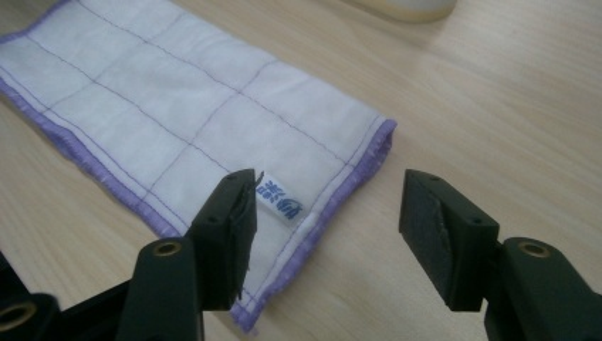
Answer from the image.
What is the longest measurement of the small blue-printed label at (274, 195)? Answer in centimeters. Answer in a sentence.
Physically, the small blue-printed label at (274, 195) is about 2.7 cm in length.
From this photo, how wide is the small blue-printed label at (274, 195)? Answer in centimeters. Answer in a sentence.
The small blue-printed label at (274, 195) is roughly 1.3 cm across.
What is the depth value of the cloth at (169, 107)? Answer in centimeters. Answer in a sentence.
The distance between the lens and the cloth at (169, 107) is 20.3 cm.
